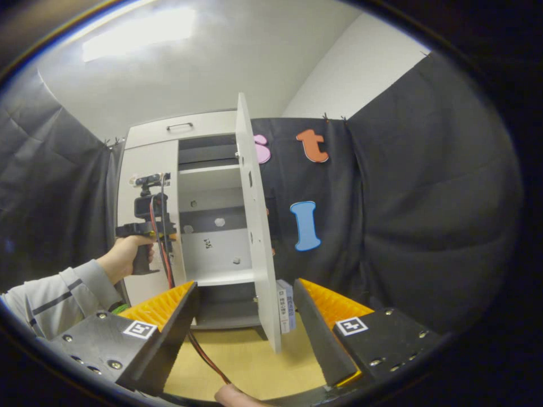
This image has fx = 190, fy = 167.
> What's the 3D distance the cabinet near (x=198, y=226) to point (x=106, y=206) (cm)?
56.5
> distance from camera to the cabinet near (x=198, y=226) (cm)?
80.6
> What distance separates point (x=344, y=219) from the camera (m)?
0.930
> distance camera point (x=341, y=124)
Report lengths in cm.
107.1
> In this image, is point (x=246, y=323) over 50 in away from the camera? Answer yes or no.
no
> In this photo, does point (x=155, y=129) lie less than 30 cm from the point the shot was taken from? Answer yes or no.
no
